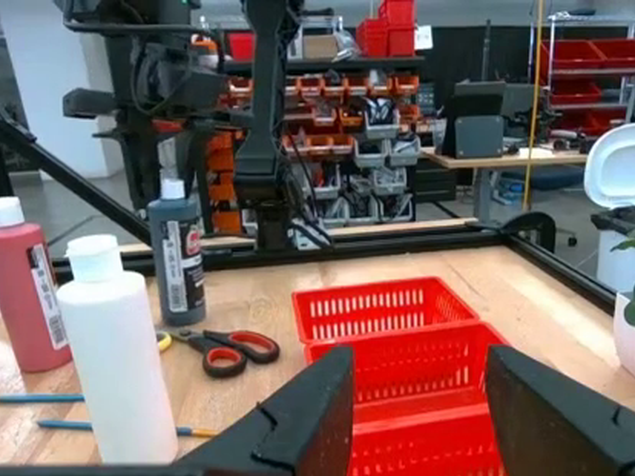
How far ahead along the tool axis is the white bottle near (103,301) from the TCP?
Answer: I'd say 169 mm.
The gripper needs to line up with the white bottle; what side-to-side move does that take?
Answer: Just about 168 mm left.
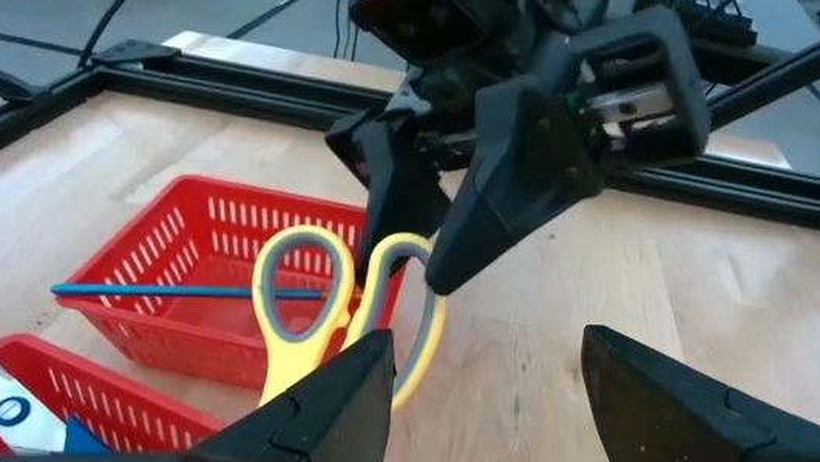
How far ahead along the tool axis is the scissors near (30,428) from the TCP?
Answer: I'd say 58 mm.
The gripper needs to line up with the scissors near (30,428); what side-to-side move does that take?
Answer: Just about 166 mm left.
